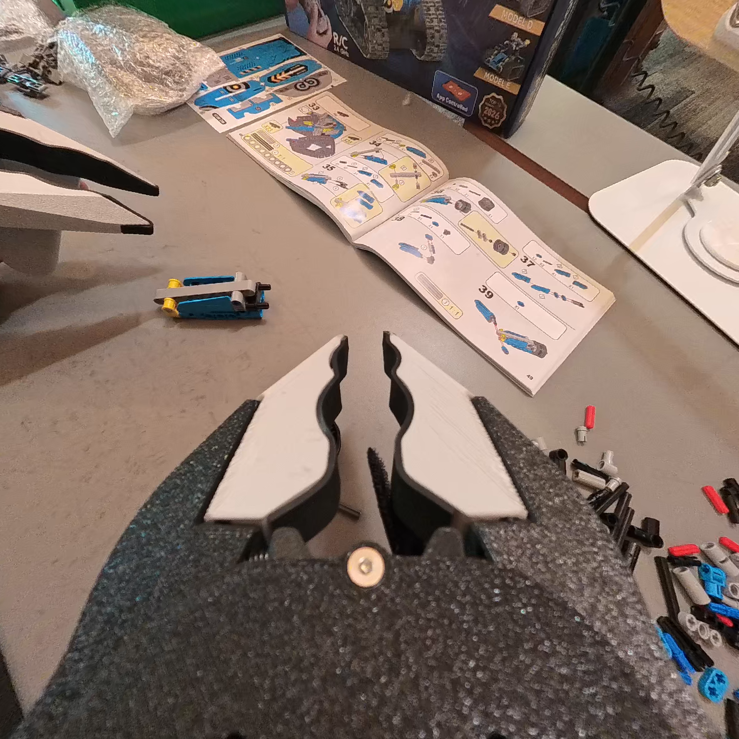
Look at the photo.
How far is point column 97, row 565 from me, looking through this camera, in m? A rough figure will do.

0.16 m

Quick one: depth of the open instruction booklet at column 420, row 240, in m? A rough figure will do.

0.25 m

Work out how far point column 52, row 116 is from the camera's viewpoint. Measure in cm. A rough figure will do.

30 cm

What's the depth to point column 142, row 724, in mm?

37 mm

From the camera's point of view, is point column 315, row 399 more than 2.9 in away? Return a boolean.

True

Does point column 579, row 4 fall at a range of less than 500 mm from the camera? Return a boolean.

False

